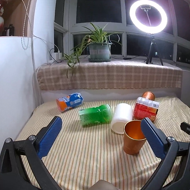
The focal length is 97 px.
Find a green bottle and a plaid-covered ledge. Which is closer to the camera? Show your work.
Green bottle: pixel (95, 115), depth: about 33.1 cm
Plaid-covered ledge: pixel (109, 75), depth: about 48.9 cm
Comparison: 33.1 < 48.9
Answer: green bottle
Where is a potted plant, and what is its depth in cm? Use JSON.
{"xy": [99, 51], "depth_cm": 53.0}
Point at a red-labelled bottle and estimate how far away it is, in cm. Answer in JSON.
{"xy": [146, 109], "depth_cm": 32.7}
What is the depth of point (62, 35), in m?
0.96
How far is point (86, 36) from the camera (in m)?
0.48
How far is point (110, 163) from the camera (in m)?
0.20
